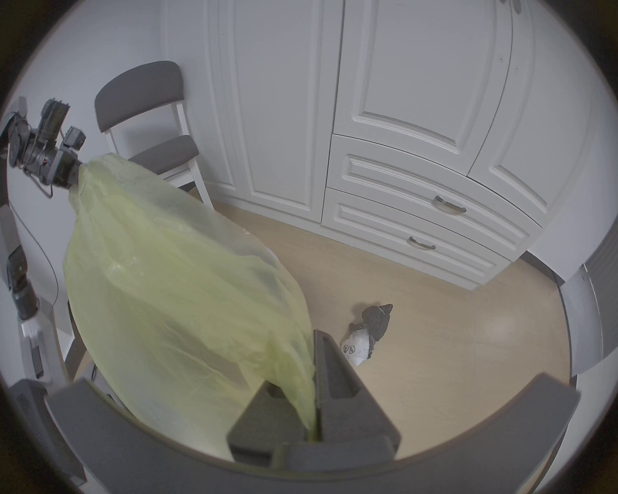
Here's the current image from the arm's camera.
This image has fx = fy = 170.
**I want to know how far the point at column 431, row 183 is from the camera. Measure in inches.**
15.4in.

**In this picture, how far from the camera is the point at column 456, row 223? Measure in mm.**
427mm.

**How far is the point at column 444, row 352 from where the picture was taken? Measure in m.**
0.439m.

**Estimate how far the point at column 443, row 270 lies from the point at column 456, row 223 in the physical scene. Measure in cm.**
26.2cm.

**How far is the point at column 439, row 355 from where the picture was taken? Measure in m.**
0.436m.

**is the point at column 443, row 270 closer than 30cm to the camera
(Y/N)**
N.

